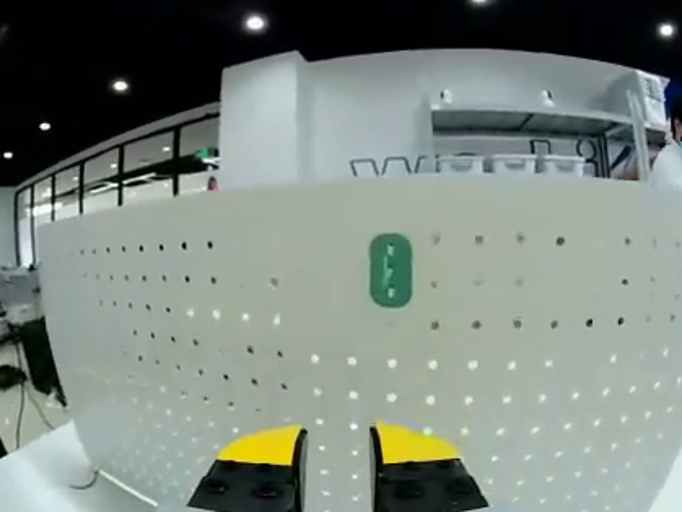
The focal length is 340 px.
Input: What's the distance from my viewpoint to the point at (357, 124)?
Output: 262.1 centimetres.
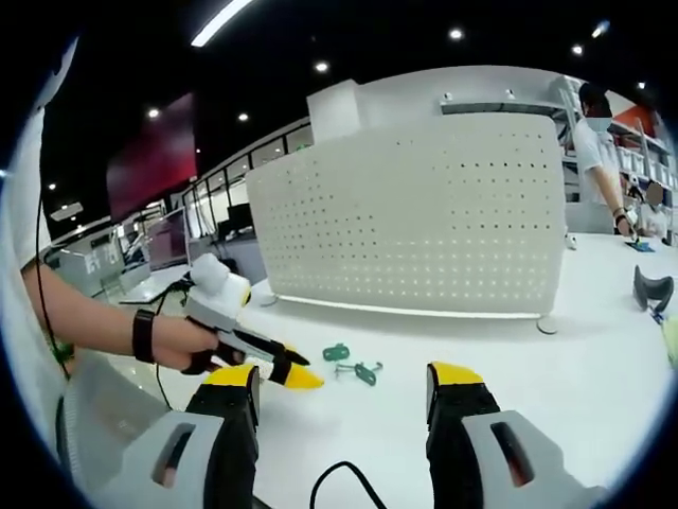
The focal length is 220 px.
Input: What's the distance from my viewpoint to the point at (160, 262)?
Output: 73.7 centimetres.
